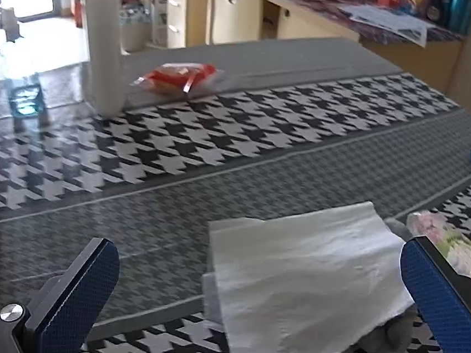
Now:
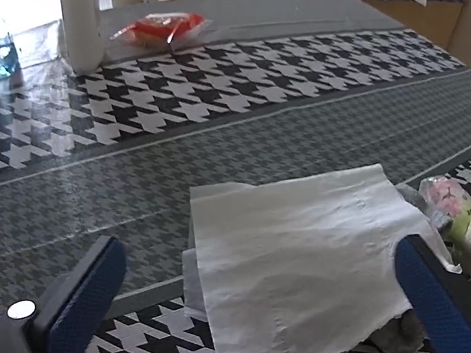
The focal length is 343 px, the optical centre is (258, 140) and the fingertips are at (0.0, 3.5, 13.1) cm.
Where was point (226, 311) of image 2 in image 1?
[240, 321]
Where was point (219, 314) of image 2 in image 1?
[235, 323]
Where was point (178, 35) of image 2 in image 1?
[194, 85]
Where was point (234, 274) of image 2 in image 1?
[247, 291]
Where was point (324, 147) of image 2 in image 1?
[324, 188]
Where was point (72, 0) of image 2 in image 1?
[99, 50]
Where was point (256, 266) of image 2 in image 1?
[265, 285]
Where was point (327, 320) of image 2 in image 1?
[323, 328]
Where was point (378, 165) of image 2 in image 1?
[369, 203]
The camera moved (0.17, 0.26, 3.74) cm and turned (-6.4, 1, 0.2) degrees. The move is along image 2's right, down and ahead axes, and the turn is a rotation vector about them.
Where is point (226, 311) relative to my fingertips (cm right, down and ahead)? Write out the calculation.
Same point in image 1: (240, 321)
Lens distortion: too large to triangulate
Estimated depth: about 13.7 cm
Right of the camera: about -1.4 cm
Down from the camera: about 7.5 cm
From the fingertips = (right, down, depth) - fingertips = (-1.4, 7.5, 13.7) - (0.0, 3.5, 13.1) = (-1.4, 4.0, 0.6) cm
Between the fingers? no
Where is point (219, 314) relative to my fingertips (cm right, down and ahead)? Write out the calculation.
Same point in image 1: (235, 323)
Lens distortion: too large to triangulate
Estimated depth: about 13.6 cm
Right of the camera: about -1.7 cm
Down from the camera: about 7.6 cm
From the fingertips = (right, down, depth) - fingertips = (-1.7, 7.6, 13.6) - (0.0, 3.5, 13.1) = (-1.7, 4.1, 0.5) cm
Between the fingers? no
